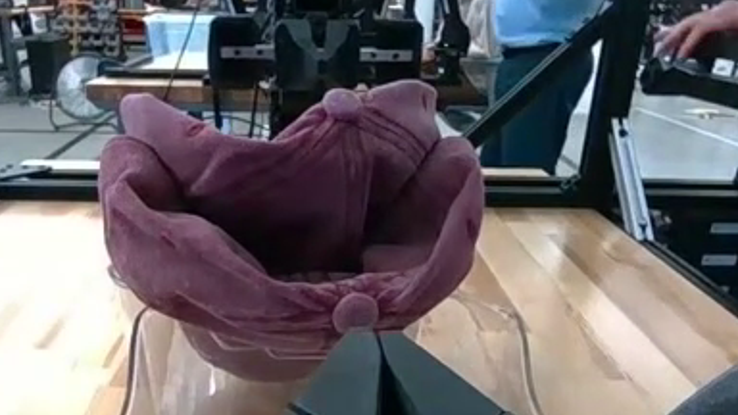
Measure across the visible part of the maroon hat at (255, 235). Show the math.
Actual size ≈ 14.5 cm
Edges: (107, 243), (481, 224)
Apparent size = √((481 - 107)² + (243 - 224)²) = 374 px
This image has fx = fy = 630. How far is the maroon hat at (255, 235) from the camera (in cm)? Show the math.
Distance = focal length × actual size / apparent size = 630 × 14.5 / 374 = 24.4 cm
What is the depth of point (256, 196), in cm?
25.5
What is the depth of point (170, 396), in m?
0.395
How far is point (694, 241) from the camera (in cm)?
83.1
